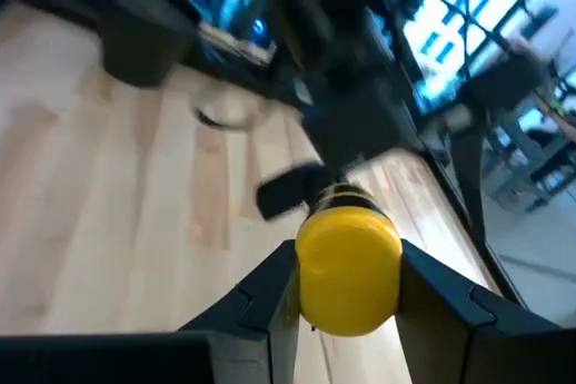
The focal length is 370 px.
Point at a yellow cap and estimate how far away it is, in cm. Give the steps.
Pixel: (347, 245)
Opposite edges: (349, 206), (349, 335)
Size in the image = 335 - 206 = 129 px
Actual size ≈ 3.5 cm
Distance from the camera = focal length · actual size / size in the image = 370 · 3.5 / 129 = 10.0 cm
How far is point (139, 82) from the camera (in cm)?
45.8
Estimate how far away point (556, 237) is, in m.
3.405
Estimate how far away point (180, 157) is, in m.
0.415
